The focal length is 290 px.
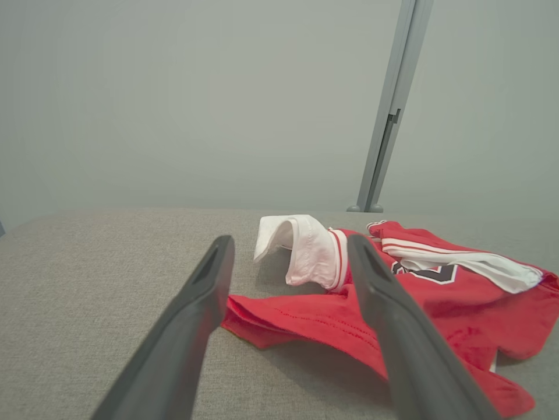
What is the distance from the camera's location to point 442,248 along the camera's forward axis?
313 mm

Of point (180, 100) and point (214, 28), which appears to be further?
point (180, 100)

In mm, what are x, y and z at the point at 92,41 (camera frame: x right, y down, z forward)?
(-370, -334, 587)

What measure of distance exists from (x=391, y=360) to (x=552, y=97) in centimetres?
100.2

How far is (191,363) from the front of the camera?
0.07 m

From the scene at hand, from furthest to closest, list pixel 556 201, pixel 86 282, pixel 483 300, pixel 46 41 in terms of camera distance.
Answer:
1. pixel 556 201
2. pixel 46 41
3. pixel 86 282
4. pixel 483 300

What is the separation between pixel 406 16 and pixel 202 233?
0.63 metres

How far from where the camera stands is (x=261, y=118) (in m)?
0.68

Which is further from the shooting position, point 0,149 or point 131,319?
point 0,149

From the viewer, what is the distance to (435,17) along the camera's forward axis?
61.1 centimetres

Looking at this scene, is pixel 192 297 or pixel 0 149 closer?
pixel 192 297

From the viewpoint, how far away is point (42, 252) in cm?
35.0

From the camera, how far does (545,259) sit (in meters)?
0.40

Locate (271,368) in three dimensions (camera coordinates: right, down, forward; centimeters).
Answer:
(-0.7, 12.6, 22.1)

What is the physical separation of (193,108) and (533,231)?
735 millimetres

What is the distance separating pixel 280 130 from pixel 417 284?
0.53m

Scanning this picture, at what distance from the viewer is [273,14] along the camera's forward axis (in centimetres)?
59.0

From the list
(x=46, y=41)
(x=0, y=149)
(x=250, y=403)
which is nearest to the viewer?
(x=250, y=403)

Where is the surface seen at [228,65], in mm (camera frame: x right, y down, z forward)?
(-107, -309, 626)

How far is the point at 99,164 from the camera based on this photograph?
702 millimetres

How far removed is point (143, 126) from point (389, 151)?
607 millimetres

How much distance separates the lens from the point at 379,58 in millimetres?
640

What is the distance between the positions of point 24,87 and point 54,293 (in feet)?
1.85
